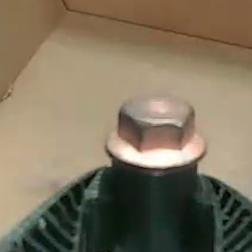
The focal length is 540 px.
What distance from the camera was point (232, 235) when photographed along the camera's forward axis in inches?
3.99

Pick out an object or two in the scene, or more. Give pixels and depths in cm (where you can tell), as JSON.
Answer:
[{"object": "copper bolt", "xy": [155, 132]}, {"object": "dark sleeve", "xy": [150, 236], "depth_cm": 11.4}]

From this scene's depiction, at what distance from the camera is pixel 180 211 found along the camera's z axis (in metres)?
0.11

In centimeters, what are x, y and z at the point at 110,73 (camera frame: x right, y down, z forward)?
(-0.7, -2.3, 23.9)

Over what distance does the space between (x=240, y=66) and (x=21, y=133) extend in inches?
3.79

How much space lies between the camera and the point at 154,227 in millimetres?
113

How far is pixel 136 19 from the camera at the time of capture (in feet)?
0.82

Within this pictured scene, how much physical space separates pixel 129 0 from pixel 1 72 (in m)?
0.06

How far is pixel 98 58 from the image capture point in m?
0.24

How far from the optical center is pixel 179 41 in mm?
242

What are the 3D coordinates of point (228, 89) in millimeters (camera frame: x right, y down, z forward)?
(43, -15, 222)

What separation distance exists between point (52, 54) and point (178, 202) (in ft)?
0.51

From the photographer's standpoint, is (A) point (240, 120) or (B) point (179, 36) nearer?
(A) point (240, 120)

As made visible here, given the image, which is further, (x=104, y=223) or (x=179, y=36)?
(x=179, y=36)

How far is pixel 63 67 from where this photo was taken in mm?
246

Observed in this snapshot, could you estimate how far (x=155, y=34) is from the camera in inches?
9.72

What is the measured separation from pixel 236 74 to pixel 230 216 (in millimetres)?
126
